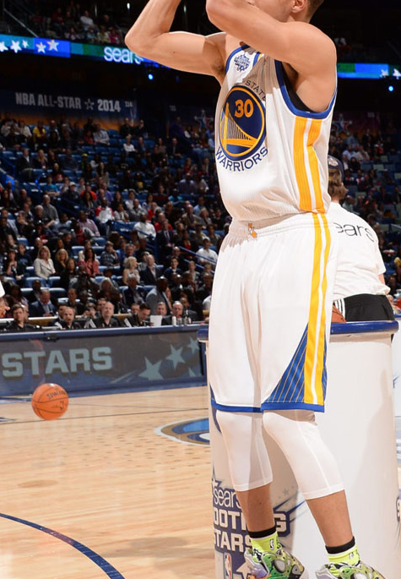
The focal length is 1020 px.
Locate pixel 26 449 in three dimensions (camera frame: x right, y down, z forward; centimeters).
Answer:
(-151, 138, 891)

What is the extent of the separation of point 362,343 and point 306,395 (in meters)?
0.60

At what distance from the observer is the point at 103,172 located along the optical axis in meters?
24.7

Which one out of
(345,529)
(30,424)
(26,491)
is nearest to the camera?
(345,529)

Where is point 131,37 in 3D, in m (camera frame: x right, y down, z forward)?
(-0.26, -0.94, 3.77)

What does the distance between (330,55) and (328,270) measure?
2.32 ft

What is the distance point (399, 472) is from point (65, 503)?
2.26 m

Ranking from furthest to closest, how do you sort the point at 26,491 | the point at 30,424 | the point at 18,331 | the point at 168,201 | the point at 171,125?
the point at 171,125
the point at 168,201
the point at 18,331
the point at 30,424
the point at 26,491

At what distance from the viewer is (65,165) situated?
25.0 m

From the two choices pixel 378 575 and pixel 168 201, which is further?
pixel 168 201

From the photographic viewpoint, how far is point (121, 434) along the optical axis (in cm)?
985

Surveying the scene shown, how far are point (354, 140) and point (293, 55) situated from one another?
31.1m

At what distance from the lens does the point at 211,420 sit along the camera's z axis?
3.69 meters

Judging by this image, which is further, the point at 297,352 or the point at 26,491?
the point at 26,491

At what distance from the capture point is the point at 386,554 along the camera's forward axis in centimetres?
366

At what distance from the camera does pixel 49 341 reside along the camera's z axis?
14843 millimetres

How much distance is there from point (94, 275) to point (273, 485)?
51.2ft

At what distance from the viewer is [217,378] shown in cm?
343

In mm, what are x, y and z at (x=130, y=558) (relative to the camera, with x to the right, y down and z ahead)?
(-317, 1216, 4660)

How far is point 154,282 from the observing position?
19.1 m

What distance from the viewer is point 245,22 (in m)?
3.16

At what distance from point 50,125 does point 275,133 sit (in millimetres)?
26626

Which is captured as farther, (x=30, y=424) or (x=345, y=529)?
(x=30, y=424)
